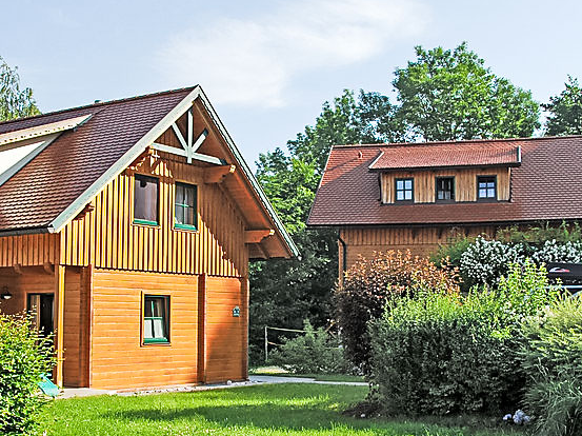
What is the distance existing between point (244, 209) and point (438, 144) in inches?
598

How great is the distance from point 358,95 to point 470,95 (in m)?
7.83

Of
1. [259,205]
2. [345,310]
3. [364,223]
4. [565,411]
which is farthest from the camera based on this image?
[364,223]

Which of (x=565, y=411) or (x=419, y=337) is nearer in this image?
(x=565, y=411)

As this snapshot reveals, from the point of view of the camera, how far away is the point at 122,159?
19326mm

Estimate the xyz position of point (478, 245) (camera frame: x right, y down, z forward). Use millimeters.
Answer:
(6222, 930, 28793)

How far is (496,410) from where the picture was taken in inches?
505

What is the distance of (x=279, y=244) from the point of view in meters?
24.3

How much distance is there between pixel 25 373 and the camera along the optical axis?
9202mm

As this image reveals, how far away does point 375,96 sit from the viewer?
55.5 meters

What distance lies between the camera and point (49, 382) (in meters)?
15.2

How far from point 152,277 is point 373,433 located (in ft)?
34.5

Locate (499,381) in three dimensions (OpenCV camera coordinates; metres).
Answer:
(3.09, 2.43, 12.81)

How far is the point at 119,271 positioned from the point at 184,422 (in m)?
7.63

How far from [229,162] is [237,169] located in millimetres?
268

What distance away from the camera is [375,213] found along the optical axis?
3285 centimetres

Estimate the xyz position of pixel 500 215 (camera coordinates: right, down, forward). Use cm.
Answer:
(759, -9, 3145)

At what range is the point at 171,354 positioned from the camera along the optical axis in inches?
843

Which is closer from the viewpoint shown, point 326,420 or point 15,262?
point 326,420

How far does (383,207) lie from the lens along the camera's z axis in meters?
33.1

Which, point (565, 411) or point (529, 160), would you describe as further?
point (529, 160)

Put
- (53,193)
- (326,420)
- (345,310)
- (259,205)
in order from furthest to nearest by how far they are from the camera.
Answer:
1. (259,205)
2. (53,193)
3. (345,310)
4. (326,420)

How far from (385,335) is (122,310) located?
847 cm
